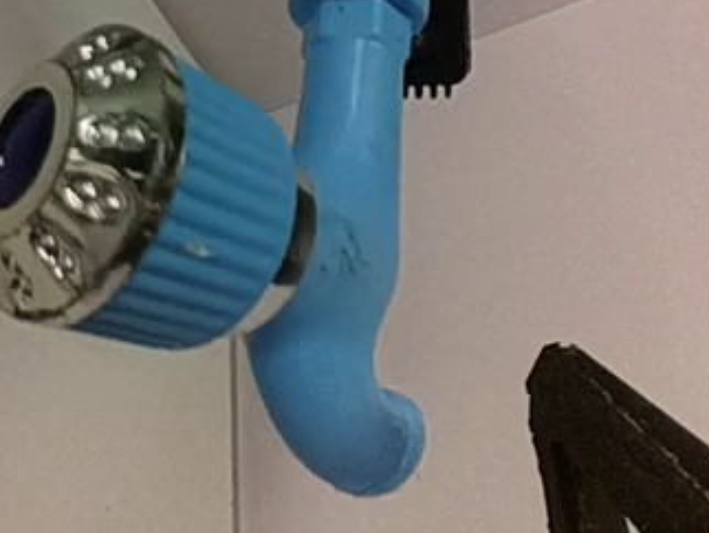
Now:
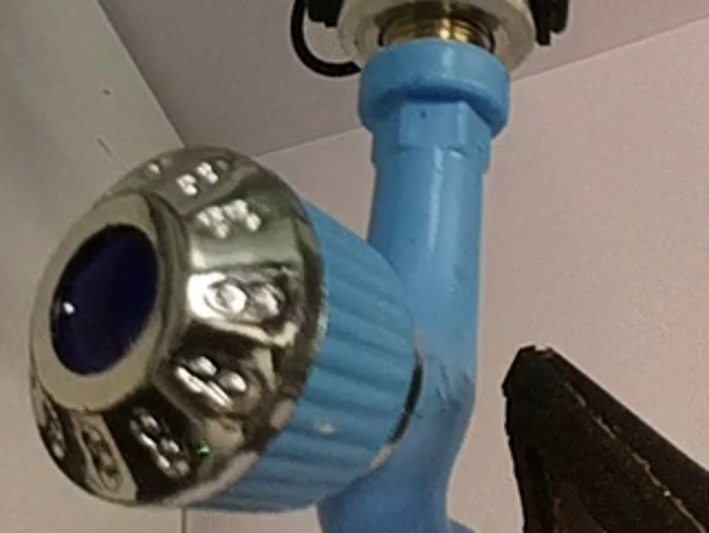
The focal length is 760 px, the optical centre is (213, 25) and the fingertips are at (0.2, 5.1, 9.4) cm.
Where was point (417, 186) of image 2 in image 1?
[337, 73]
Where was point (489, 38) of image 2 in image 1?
out of view
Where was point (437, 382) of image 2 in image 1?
[342, 240]
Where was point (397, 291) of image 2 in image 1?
[275, 143]
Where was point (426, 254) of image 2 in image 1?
[343, 132]
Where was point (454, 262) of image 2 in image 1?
[370, 140]
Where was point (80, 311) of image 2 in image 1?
[8, 164]
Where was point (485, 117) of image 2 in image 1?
[404, 11]
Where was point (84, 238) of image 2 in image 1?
[10, 104]
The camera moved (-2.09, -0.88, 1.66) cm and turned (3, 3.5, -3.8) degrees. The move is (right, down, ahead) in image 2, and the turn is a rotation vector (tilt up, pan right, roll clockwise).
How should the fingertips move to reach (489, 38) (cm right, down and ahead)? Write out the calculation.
Match in image 1: out of view, so can't triangulate
Depth ≈ 12.1 cm
Right of the camera ≈ 4.6 cm
Down from the camera ≈ 0.2 cm
Offset = (right, down, depth) − fingertips = (4.6, 0.2, 12.1) − (0.2, 5.1, 9.4) = (4.4, -4.9, 2.7) cm
Is that point where the fingertips would close? no
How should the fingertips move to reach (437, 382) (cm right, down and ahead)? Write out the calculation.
Match in image 1: (342, 240)
Lens distortion: too large to triangulate
Depth ≈ 8.7 cm
Right of the camera ≈ 2.9 cm
Down from the camera ≈ 4.6 cm
Offset = (right, down, depth) − fingertips = (2.9, 4.6, 8.7) − (0.2, 5.1, 9.4) = (2.7, -0.5, -0.7) cm
Is that point where the fingertips would close? maybe
